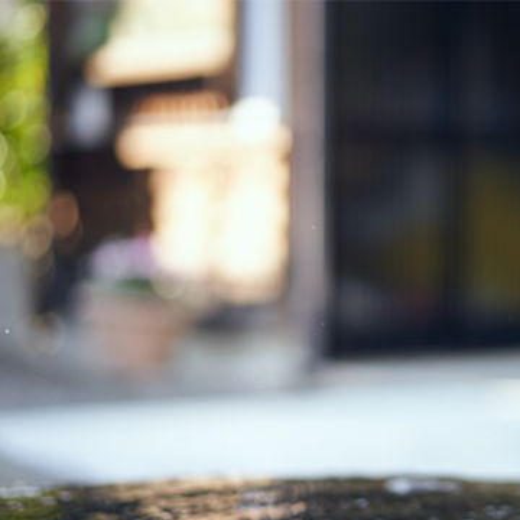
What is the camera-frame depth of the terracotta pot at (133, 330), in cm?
342.6
